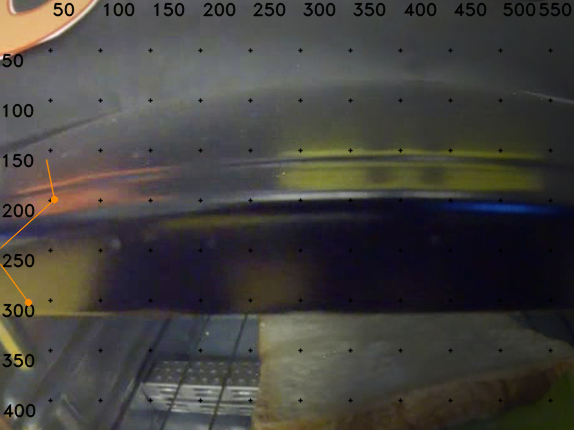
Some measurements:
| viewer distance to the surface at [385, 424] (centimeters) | 8.1 |
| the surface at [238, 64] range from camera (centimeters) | 42.2 |
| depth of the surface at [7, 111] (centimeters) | 39.4 |
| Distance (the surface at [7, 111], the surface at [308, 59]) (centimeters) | 35.0 |
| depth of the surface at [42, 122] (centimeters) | 40.7 |
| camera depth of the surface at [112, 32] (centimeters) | 38.3 |
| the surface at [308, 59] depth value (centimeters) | 42.9 |
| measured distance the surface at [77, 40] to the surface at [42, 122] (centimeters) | 11.6 |
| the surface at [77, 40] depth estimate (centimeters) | 37.7 |
